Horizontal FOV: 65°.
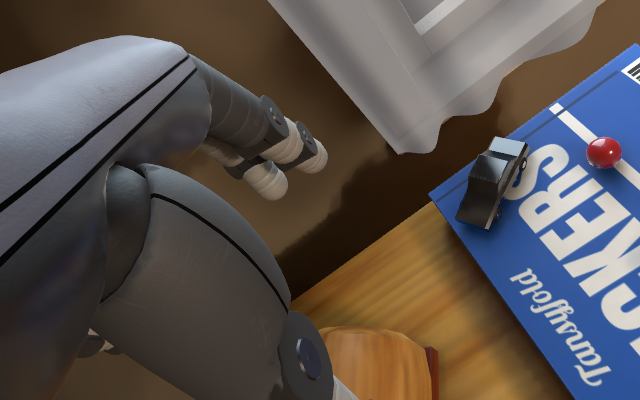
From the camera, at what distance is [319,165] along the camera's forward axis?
20.1 cm

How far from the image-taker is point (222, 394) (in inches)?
3.48

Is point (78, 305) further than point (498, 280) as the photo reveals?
No

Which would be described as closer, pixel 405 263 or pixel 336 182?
pixel 405 263

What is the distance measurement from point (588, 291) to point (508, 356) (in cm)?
8.0

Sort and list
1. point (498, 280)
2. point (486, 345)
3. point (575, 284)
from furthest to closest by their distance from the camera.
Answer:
point (486, 345) → point (498, 280) → point (575, 284)

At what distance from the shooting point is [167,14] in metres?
0.404

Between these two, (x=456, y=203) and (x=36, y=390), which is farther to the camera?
(x=456, y=203)

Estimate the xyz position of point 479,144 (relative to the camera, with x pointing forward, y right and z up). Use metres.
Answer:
(0.661, 0.208, 0.072)

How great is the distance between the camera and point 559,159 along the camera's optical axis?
37.1cm

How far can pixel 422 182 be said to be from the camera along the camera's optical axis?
2.214 ft

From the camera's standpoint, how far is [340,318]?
46.0 cm

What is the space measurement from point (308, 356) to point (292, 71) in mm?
412

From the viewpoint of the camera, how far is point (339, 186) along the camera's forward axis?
0.622 m

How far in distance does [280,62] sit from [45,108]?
419 millimetres

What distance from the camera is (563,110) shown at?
387mm

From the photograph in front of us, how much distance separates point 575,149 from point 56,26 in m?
0.396

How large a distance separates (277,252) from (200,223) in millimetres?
596

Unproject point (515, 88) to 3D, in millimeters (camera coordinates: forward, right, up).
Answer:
(610, 236, 134)

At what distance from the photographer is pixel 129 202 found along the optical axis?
74 millimetres

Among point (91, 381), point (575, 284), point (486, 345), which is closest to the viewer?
point (575, 284)

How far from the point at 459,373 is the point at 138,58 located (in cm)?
35.5

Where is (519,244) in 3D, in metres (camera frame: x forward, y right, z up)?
(0.360, 0.142, -0.032)
